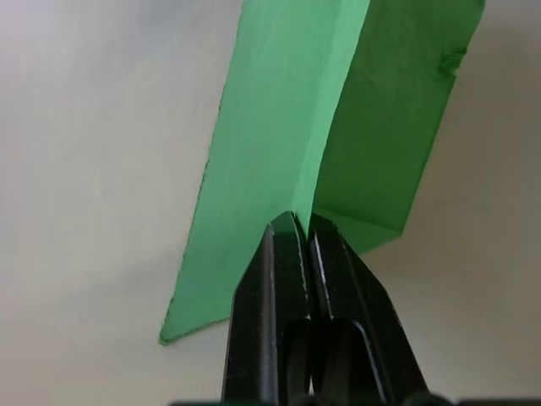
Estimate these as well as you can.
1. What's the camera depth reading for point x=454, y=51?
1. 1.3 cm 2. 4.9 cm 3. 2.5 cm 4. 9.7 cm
4
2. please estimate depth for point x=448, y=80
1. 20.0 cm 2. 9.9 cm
2
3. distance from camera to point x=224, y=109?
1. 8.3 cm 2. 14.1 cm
2
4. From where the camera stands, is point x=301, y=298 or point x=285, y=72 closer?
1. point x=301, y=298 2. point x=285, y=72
1
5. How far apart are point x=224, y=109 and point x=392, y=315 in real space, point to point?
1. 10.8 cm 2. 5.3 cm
1
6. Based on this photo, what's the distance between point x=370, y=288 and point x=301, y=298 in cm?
1.4 cm.
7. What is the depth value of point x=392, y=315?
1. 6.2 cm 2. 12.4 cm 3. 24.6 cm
1
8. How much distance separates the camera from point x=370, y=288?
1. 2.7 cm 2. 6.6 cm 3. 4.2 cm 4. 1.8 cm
2
